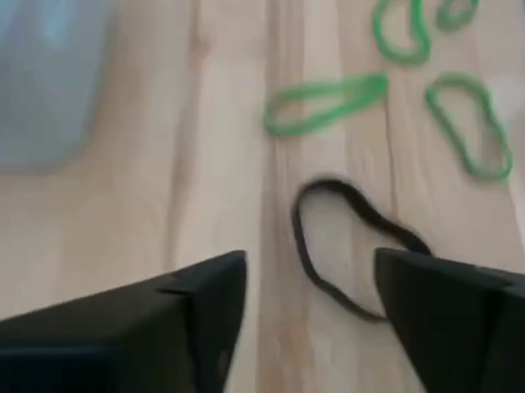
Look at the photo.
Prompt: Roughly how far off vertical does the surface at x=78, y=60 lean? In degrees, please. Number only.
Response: 5

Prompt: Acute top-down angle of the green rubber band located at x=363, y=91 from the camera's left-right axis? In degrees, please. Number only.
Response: 25

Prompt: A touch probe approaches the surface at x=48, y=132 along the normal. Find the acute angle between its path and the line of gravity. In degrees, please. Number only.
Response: 87

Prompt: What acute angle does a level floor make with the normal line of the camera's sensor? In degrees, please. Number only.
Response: 70

